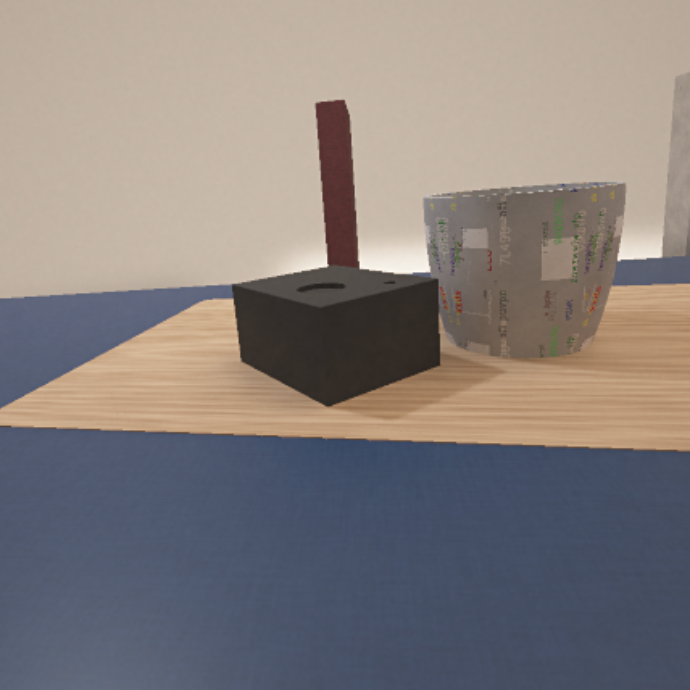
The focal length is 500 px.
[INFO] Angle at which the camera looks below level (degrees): 18
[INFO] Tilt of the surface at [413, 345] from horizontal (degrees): 90
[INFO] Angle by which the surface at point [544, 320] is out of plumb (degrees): 12
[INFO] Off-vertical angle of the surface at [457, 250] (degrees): 5
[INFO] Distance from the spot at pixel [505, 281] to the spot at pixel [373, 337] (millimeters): 98
